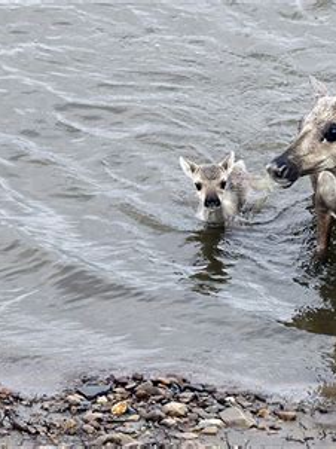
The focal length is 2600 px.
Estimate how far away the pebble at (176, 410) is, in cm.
1640.6
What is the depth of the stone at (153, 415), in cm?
1617.2
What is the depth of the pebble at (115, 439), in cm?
1533.6
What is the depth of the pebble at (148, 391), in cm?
1703.1
